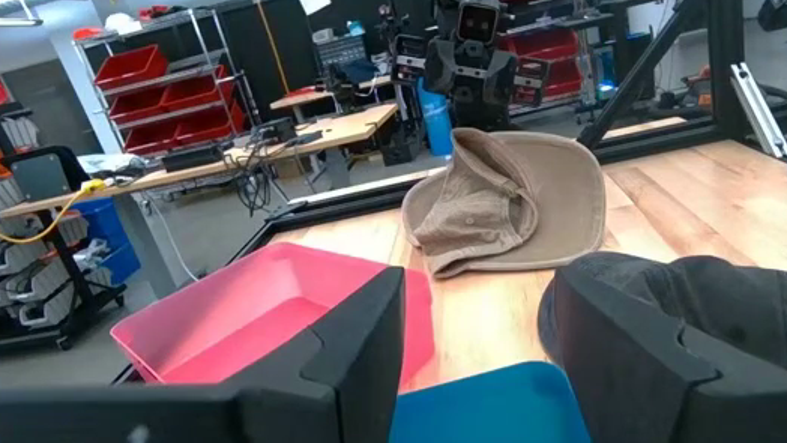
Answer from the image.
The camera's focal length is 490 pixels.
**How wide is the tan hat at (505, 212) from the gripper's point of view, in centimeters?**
14.8 centimeters

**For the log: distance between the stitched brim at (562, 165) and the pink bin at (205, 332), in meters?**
0.417 meters

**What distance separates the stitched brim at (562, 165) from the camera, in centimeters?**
53.2 centimeters

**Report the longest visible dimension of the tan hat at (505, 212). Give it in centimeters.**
22.6 centimeters

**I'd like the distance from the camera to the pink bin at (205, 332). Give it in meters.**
0.502 meters

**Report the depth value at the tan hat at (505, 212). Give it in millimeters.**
535 millimeters

